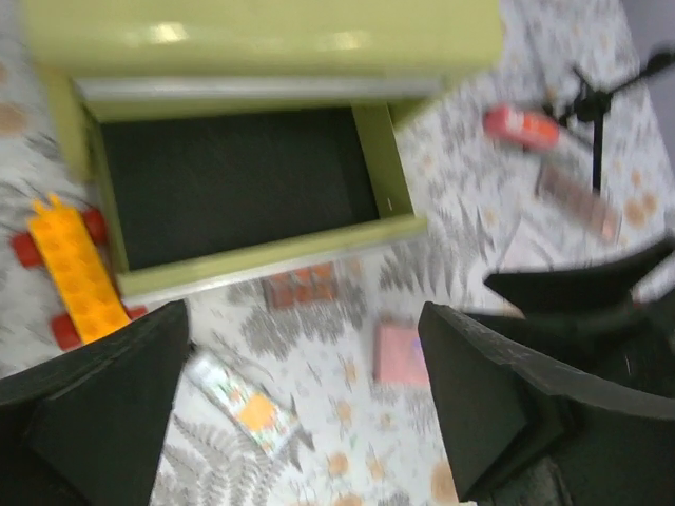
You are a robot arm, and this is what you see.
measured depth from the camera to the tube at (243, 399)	13.6 inches
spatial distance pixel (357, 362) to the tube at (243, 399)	4.4 inches
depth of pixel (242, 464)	13.7 inches
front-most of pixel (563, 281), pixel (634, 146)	pixel (563, 281)
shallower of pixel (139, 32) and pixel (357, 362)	pixel (139, 32)
